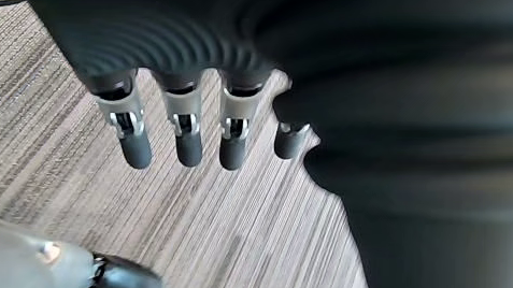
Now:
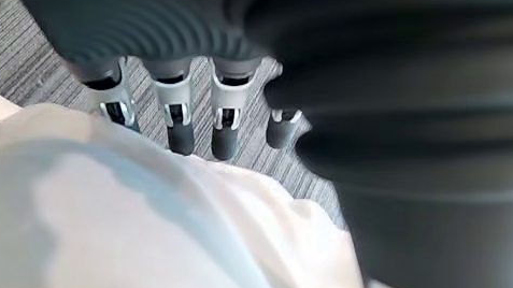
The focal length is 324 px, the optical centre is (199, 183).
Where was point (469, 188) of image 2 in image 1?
on the gripper
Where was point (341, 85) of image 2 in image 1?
on the gripper
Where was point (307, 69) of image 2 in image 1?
on the gripper
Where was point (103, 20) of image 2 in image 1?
on the gripper
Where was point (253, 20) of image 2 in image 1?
on the gripper
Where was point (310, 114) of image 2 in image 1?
on the gripper
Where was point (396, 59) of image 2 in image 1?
on the gripper
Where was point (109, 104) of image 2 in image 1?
on the gripper
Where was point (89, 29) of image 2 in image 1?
on the gripper
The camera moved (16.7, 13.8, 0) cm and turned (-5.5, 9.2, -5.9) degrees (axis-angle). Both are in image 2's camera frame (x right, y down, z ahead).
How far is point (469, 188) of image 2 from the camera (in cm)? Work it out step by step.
Same point in image 1: it moves with the camera, so can't triangulate
Estimated depth ≈ 4.8 cm
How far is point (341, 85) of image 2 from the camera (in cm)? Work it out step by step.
Same point in image 1: it moves with the camera, so can't triangulate
Estimated depth ≈ 5.3 cm
